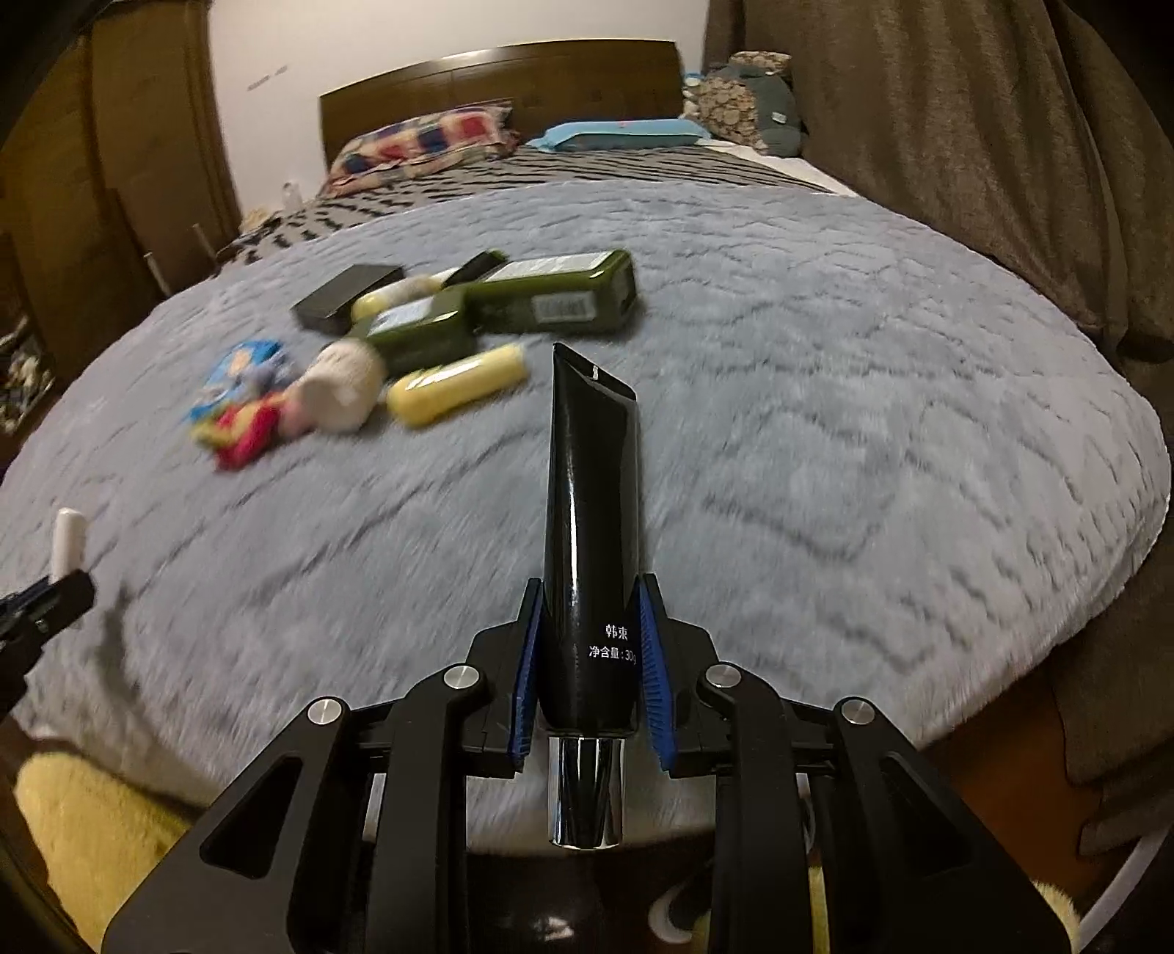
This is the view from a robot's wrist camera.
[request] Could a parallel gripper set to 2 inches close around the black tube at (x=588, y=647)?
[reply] Yep.
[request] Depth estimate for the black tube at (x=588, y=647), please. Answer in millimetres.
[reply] 96 millimetres.
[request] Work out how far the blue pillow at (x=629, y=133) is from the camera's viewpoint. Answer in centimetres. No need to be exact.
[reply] 112 centimetres.
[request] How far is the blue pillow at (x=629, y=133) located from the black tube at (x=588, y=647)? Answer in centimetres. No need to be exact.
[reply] 155 centimetres.
